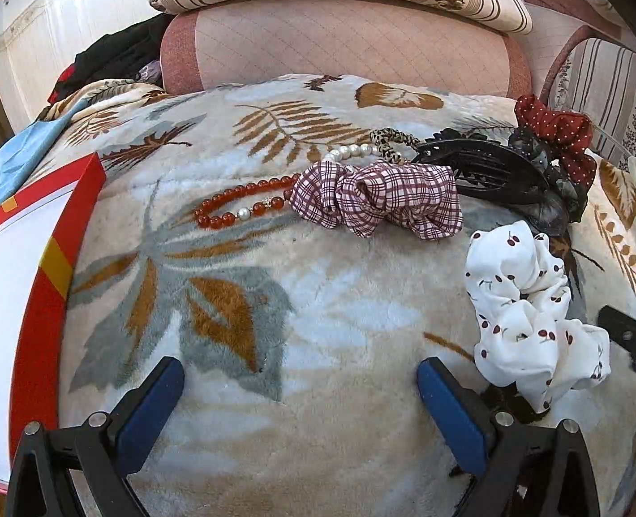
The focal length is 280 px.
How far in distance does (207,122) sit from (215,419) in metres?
0.282

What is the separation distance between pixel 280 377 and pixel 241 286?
4.8 centimetres

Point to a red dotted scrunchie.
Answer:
(559, 131)

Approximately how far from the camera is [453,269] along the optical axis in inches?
5.37

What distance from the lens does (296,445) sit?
81 mm

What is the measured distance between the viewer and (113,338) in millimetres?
104

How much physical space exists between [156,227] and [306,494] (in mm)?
164

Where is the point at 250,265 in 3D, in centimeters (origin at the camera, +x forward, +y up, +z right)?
(13.6, -0.4, -3.4)

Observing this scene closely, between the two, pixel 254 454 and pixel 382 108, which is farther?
pixel 382 108

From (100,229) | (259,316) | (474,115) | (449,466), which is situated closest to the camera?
(449,466)

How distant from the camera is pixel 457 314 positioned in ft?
0.390

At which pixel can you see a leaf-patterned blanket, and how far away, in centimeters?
(303, 303), 12.2 centimeters

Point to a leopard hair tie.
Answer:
(389, 136)

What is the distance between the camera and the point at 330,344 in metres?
0.109

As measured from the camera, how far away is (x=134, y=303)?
117 millimetres

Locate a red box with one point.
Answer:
(12,293)

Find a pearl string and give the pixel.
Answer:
(350,152)

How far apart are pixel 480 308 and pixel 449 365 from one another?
0.092ft

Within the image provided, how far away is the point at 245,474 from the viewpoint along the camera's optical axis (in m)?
0.073

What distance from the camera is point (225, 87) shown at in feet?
1.173

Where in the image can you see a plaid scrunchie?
[380, 200]

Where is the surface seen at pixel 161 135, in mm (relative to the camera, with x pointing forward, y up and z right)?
(244, 138, -167)

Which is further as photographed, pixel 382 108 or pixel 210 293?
pixel 382 108
